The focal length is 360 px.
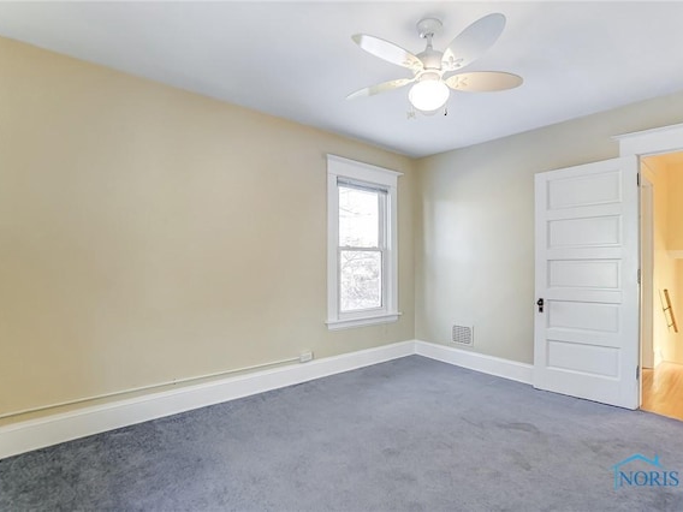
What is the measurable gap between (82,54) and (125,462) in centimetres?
273

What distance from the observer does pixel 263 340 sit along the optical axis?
11.7ft

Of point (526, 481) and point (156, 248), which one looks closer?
point (526, 481)

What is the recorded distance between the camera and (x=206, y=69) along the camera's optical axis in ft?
9.07

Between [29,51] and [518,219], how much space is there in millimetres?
4365

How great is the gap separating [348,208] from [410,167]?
1.25m

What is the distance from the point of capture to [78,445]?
2520 mm

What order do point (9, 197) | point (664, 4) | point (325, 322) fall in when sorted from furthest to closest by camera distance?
point (325, 322), point (9, 197), point (664, 4)

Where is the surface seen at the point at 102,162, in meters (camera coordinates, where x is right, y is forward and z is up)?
(-1.75, 2.77, 0.69)

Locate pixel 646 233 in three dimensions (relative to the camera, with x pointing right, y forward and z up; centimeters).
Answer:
(362, 418, 26)

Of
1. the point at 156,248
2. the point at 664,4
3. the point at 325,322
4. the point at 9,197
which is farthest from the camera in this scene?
the point at 325,322

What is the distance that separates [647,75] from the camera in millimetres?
2663

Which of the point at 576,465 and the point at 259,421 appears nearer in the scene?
the point at 576,465

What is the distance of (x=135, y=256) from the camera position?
290 cm

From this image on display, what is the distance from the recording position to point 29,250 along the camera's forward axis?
2498mm

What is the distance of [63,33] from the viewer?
238cm

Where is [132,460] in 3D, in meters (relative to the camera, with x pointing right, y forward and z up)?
(-1.29, 2.32, -1.27)

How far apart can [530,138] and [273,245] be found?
116 inches

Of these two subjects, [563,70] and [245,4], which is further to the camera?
[563,70]

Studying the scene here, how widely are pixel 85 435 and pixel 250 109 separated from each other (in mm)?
2933

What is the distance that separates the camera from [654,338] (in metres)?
4.37

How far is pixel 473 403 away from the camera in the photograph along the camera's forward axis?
320 cm

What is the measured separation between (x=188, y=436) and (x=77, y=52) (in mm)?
2785
